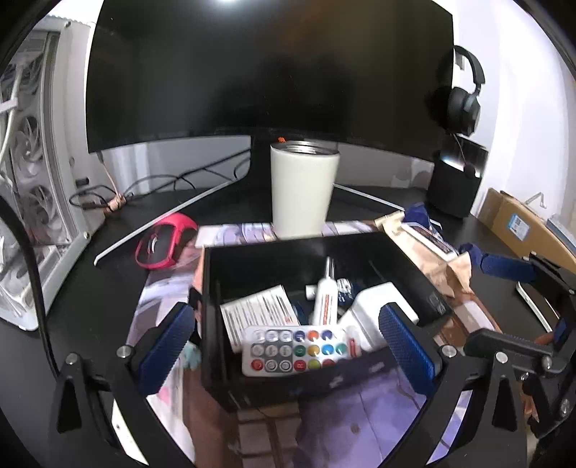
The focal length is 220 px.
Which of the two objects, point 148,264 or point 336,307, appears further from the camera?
point 148,264

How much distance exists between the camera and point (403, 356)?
0.077 meters

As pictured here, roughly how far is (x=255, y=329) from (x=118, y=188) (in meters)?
0.561

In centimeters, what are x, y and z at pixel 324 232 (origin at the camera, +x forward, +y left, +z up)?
(34.0, -5.9, 1.2)

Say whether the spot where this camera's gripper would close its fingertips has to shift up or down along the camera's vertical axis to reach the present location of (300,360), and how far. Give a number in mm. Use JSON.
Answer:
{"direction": "down", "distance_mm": 49}

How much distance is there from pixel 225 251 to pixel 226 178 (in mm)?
347

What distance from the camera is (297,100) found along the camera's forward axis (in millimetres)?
254

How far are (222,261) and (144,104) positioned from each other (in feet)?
0.802

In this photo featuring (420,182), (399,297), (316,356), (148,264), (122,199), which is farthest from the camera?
(420,182)

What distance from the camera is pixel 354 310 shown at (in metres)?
0.175

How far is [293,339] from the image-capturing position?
15.0 centimetres

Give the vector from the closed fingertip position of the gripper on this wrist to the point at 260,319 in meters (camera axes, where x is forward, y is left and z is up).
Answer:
(0.034, 0.020, -0.027)

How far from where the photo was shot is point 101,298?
19.3 centimetres

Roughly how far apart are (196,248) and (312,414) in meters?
0.246

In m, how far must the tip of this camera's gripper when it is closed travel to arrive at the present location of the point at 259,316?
0.048

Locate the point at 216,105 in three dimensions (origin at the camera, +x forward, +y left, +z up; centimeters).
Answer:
(23.9, 9.0, 17.5)

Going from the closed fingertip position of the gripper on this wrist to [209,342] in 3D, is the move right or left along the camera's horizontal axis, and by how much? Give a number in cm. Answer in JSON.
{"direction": "left", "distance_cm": 4.5}

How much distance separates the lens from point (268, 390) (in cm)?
10.1

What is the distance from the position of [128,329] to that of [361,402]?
0.230 m

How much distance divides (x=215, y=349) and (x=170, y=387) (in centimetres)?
7.1

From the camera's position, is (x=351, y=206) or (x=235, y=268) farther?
(x=351, y=206)

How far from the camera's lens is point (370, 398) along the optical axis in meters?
0.138

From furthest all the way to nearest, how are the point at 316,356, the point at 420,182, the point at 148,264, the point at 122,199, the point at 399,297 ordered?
the point at 420,182
the point at 122,199
the point at 148,264
the point at 399,297
the point at 316,356

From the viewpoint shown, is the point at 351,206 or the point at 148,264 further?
the point at 351,206

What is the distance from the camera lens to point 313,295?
216mm

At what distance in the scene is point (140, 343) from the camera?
6.6cm

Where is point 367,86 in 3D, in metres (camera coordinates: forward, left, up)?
(0.250, -0.119, 0.224)
